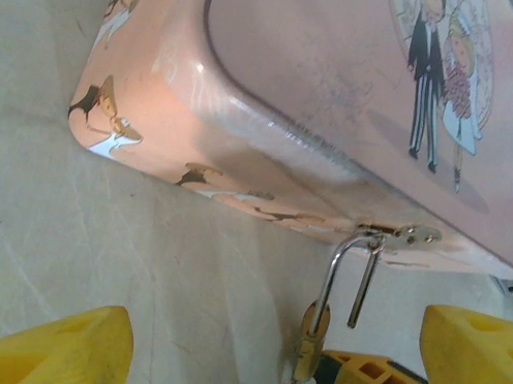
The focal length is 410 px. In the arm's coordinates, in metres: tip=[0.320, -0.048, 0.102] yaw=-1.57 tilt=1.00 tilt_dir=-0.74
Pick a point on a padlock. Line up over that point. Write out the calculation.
Padlock: at (311, 339)
Going straight down, the gripper lands at: (111, 303)
Error right in the picture ≈ 0.091 m
Error up in the picture ≈ -0.021 m
Picture right, in the arm's axes = (cos(yaw), sin(yaw)) = (cos(-1.57), sin(-1.57)) = (0.001, -1.000)
Picture up, in the arm's axes = (-sin(yaw), cos(yaw)) = (1.000, 0.001)
Move = error right × picture right + error up × picture up = 0.091 × (0.001, -1.000) + (-0.021) × (1.000, 0.001) = (-0.021, -0.091) m
Target = tip + move = (0.320, -0.048) + (-0.021, -0.091) = (0.299, -0.139) m
Length of the move = √((-0.021)² + (-0.091)²) = 0.093 m
Lined up before moving (within 0.02 m)? 0.093 ≥ 0.02, so no
